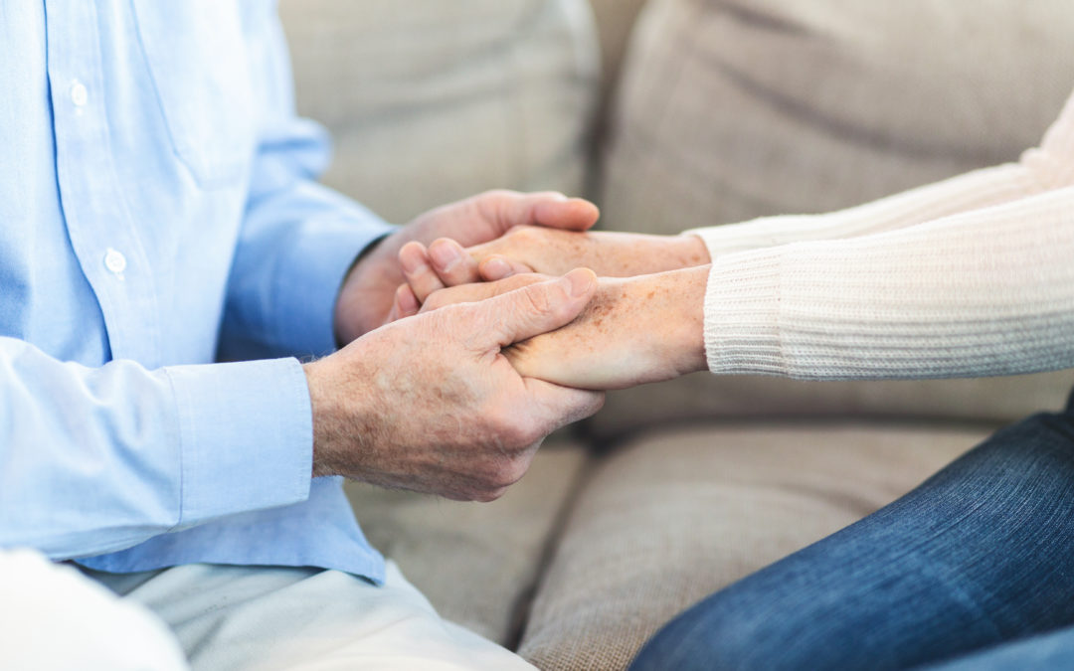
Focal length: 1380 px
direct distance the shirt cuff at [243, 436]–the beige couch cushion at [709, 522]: 16.0 in.
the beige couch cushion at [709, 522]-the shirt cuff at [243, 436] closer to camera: The shirt cuff.
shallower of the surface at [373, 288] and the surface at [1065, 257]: The surface at [1065, 257].
